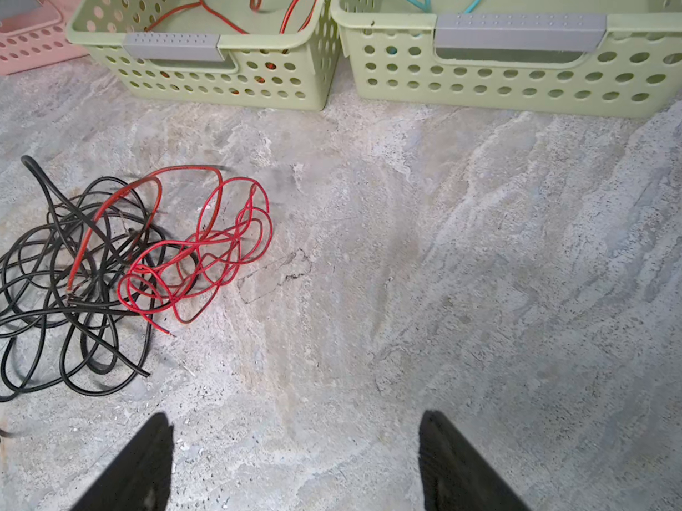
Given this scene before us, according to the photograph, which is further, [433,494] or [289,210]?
[289,210]

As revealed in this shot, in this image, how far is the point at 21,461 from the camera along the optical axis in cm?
24.8

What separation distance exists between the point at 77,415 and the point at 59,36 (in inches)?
13.62

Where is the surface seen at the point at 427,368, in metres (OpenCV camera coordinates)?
(0.049, 0.061, 0.237)

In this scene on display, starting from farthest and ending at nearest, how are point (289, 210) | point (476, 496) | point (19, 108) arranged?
point (19, 108)
point (289, 210)
point (476, 496)

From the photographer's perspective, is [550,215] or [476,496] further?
[550,215]

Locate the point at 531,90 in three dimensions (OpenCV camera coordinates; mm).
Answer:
(122, -102, 254)

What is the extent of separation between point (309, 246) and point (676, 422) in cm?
21.2

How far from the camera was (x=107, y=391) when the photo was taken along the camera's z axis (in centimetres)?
25.1

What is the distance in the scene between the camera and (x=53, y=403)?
258mm

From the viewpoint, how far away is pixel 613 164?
0.850 ft

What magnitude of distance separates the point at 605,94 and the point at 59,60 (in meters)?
0.503

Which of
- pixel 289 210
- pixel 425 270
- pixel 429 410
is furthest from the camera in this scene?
pixel 289 210

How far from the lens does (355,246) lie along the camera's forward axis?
264 mm

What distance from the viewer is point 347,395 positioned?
0.779 ft

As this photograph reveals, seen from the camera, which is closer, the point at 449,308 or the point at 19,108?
the point at 449,308

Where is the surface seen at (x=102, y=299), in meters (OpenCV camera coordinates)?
(-0.184, 0.032, 0.270)

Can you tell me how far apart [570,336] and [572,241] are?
54mm

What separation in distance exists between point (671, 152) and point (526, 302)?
0.426ft

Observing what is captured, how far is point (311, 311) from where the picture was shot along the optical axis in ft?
0.835

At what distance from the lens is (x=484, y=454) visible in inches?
8.72

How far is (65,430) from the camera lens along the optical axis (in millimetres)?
251

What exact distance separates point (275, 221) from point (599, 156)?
21.8cm
